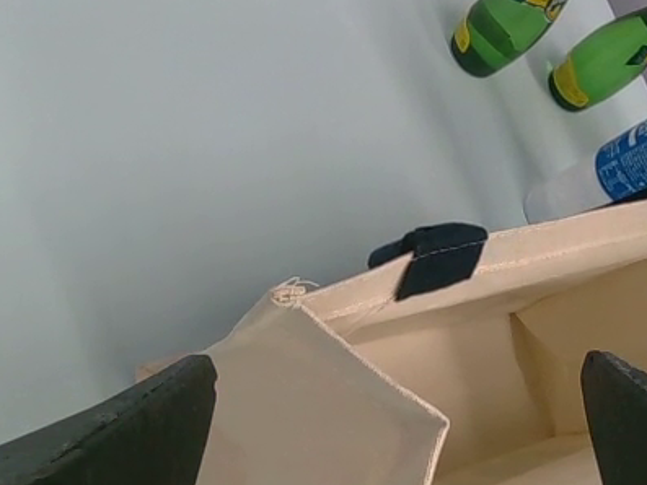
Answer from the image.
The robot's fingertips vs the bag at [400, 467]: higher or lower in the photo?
higher
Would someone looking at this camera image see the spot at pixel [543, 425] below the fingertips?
yes
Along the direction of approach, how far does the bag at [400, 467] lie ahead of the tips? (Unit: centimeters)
1.2 cm
